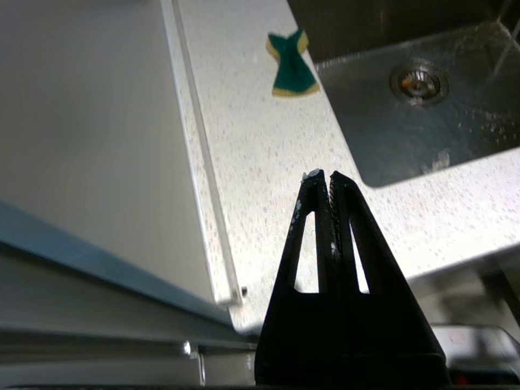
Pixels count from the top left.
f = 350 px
Teleop here, how wide is the drain near (418,83) so I can set the jaws? (in cm) Tell me briefly. -> It measures about 11.5 centimetres.
Find the distance between the drain near (418,83) and the camera. (in cm) Tell me briefly. -> 71.5 centimetres or so.
